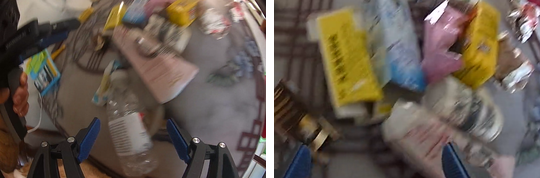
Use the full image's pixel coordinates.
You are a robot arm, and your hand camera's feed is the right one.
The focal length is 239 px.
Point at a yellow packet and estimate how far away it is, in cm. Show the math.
Location: (346, 58)
Edge pixels: (324, 71), (370, 56)
Size in the image = √((370 - 324)² + (71 - 56)²) = 48 px
Real size ≈ 4.7 cm
Distance = focal length · real size / size in the image = 239 · 4.7 / 48 = 23.4 cm
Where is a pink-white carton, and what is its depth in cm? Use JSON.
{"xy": [426, 143], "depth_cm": 19.5}
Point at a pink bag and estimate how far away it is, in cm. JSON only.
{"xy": [439, 43], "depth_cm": 25.2}
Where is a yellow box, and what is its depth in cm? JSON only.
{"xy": [482, 44], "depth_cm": 27.2}
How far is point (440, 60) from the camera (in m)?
0.243
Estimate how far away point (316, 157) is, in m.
0.219
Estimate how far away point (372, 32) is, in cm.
27.1
